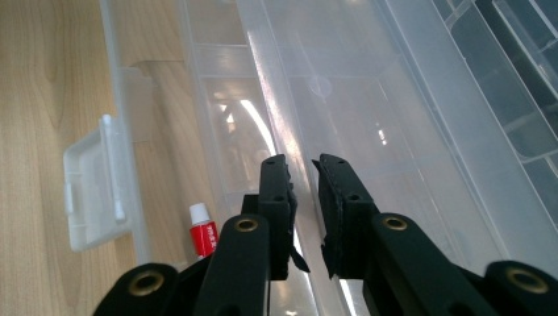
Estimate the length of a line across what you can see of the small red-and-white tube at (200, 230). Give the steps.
Real span: about 2.0 cm
Opposite edges: (191, 233), (215, 226)
Span in pixels = sqrt((215 - 191)^2 + (233 - 226)^2) = 25 px
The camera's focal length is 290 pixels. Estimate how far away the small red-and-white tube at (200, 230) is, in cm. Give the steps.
Distance from the camera = focal length * real span / span in pixels = 290 * 2.0 / 25 = 23.2 cm
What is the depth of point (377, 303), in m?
0.066
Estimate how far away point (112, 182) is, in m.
0.153
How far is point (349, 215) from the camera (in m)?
0.076
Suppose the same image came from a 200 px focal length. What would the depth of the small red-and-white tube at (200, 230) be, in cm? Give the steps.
Distance from the camera = focal length * real span / span in pixels = 200 * 2.0 / 25 = 16.0 cm
